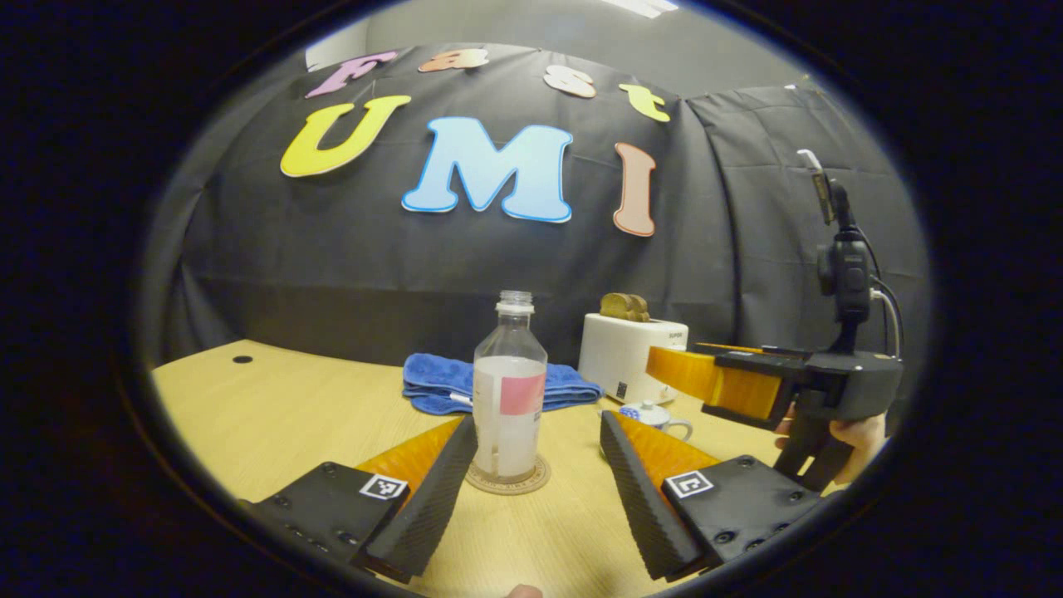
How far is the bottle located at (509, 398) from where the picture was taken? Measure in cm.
Approx. 19.2 cm

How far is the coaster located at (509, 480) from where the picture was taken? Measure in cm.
Approx. 20.6 cm

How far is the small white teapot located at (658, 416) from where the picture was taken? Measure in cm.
Approx. 24.3 cm

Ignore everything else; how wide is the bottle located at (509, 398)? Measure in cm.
Approx. 5.6 cm

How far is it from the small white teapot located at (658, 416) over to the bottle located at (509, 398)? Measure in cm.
Approx. 17.4 cm

